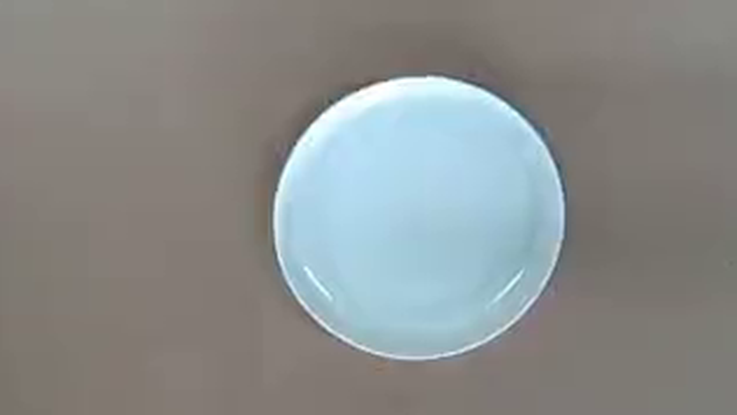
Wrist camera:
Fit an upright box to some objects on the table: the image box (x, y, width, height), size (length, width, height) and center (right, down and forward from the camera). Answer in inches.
- white plate: [273, 77, 291, 282], [7.2, 7.2, 0.6], [1.3, 0.4, 23.5] in

